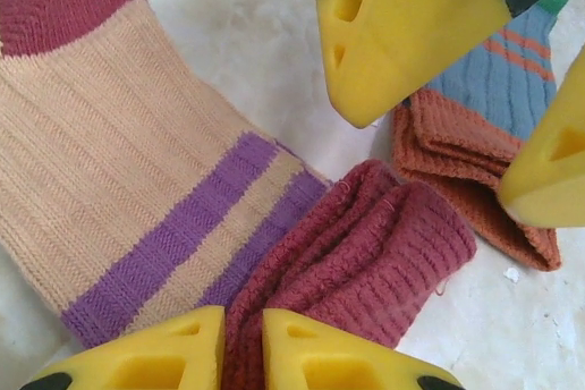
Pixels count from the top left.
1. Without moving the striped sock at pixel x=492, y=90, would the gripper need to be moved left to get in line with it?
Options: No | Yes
No
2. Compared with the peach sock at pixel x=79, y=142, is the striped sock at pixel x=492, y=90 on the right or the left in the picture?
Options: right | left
right
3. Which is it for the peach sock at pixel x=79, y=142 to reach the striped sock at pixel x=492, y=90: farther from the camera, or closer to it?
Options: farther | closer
farther
